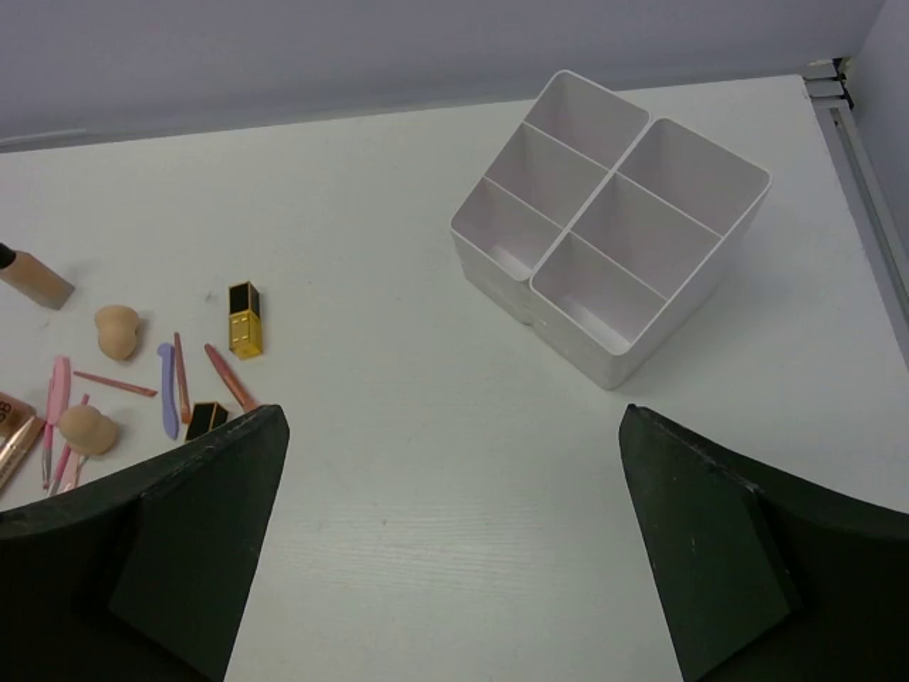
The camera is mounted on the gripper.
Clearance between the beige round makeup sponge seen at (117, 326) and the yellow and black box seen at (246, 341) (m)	0.10
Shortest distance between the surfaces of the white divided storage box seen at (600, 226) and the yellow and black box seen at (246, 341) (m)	0.20
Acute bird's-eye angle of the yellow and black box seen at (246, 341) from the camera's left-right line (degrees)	78
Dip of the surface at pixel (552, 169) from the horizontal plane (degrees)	90
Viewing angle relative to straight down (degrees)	30
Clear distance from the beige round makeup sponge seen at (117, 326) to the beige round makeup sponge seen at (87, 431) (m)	0.06
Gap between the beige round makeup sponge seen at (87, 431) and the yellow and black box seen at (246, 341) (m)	0.12
